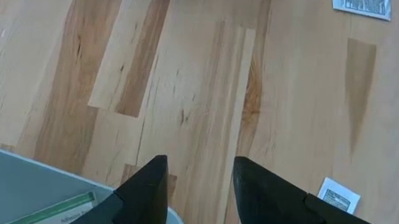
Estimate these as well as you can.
The green-white strip at pixel [49, 211] - up or down from the gripper axis in the wrist image? Down.
The green-white strip at pixel [49, 211] sits on which side of the fingers, left or right? Left.
Suppose you drive the end effector forward by 5.3 in. Would you still come up short of the green-white strip at pixel [49, 211]? No.
